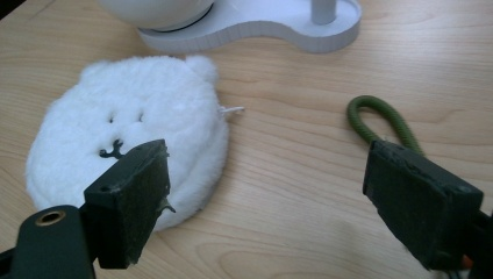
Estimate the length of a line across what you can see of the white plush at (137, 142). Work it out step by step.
Physical span: about 12.6 cm
Endpoints: (34, 142), (227, 142)
Apparent span = 227 - 34 = 193 px
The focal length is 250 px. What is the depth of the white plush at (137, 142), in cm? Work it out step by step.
Distance = focal length * physical span / apparent span = 250 * 12.6 / 193 = 16.3 cm
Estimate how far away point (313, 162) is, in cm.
15.6
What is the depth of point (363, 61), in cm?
19.1
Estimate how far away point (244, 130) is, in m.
0.18
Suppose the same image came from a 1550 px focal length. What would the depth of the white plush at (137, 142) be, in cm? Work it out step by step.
Distance = focal length * physical span / apparent span = 1550 * 12.6 / 193 = 101.2 cm
